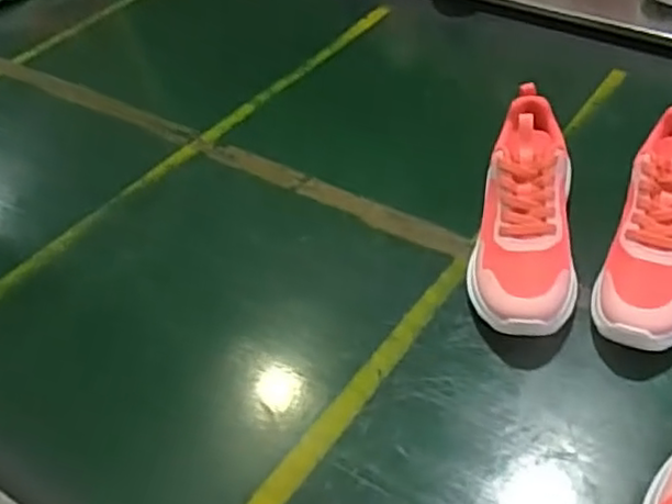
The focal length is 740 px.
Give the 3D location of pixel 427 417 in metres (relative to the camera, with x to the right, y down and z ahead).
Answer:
(0.072, 0.125, 0.559)

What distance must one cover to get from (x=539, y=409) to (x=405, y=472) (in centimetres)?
11.2

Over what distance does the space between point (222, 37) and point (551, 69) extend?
2.032ft

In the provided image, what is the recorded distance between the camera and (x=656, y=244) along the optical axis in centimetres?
55.6

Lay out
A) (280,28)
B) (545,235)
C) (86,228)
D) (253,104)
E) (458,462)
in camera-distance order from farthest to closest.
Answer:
(280,28)
(253,104)
(86,228)
(545,235)
(458,462)

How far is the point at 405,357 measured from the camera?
0.601 meters

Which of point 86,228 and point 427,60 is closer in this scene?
point 86,228

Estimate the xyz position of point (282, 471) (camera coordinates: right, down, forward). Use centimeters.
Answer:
(-3.4, 15.8, 55.1)

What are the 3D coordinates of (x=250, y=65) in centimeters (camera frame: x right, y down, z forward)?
(-15.2, -36.2, 150.2)

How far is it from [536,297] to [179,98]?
1.084m

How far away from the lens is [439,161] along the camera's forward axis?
133.1cm

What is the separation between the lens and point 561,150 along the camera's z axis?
60.3cm

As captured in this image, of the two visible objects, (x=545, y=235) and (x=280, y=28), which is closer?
(x=545, y=235)

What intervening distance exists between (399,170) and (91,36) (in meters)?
0.569

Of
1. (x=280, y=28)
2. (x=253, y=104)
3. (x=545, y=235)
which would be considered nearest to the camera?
(x=545, y=235)

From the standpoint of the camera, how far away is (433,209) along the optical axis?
135.5 centimetres

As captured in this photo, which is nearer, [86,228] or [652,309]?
[652,309]

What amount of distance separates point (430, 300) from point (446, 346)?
0.050 meters

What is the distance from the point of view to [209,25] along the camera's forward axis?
1442 millimetres

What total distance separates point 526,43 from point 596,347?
2.728 ft

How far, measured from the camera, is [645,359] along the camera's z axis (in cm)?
54.7

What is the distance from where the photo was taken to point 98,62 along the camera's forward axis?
1394 millimetres

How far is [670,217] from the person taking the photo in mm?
559
